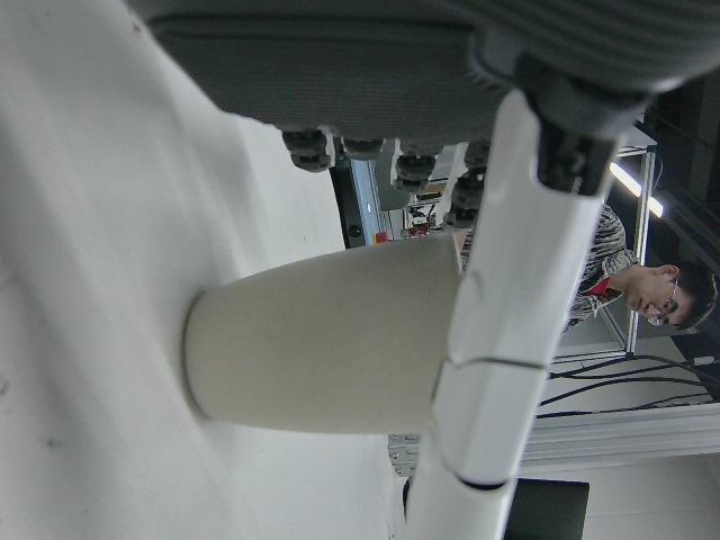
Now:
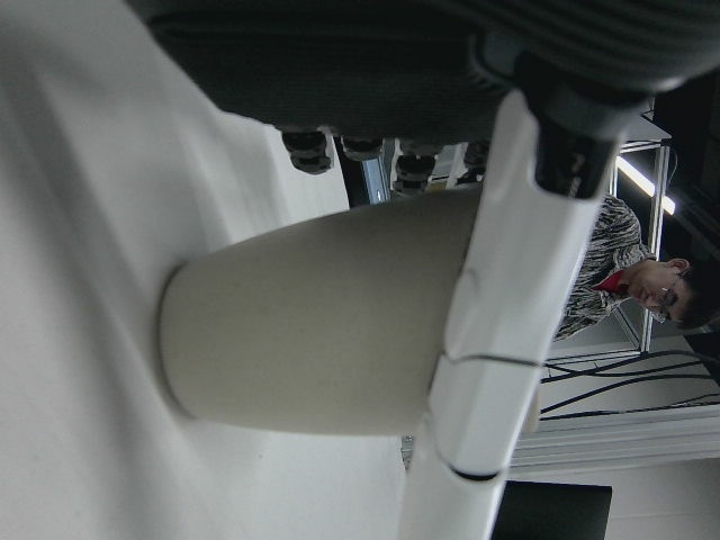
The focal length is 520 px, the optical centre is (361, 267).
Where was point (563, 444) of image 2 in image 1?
[540, 443]
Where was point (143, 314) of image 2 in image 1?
[171, 334]
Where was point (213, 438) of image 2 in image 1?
[223, 435]
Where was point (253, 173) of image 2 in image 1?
[256, 202]
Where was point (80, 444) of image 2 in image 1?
[129, 439]
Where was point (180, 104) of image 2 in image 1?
[197, 153]
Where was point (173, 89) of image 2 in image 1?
[192, 141]
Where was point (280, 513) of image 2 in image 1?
[277, 500]
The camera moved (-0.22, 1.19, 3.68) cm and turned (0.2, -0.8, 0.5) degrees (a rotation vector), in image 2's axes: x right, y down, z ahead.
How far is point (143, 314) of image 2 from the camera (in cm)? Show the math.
In image 1: (171, 334)
Lens distortion: small
Corrected for the turn = (171, 334) rotated by (-0.2, 0.8, -0.5) degrees = (180, 337)
Disparity in x = 180 - 143 = 37 px
Pixels from centre = 180 - 361 = -181 px
Depth = (focal length × move right - pixels from centre × move ahead) / disparity = (520 × (-0.22) - (-181) × 3.68) / 37 = (-114.4 - (-666.08)) / 37 = 551.68 / 37 = 14.9 cm
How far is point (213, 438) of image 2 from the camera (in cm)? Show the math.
In image 1: (223, 435)
Lens distortion: small
Corrected for the turn = (223, 435) rotated by (-0.2, 0.8, -0.5) degrees = (232, 438)
Disparity in x = 232 - 213 = 19 px
Pixels from centre = 232 - 361 = -129 px
Depth = (focal length × move right - pixels from centre × move ahead) / disparity = (520 × (-0.22) - (-129) × 3.68) / 19 = (-114.4 - (-474.72)) / 19 = 360.32 / 19 = 19.0 cm
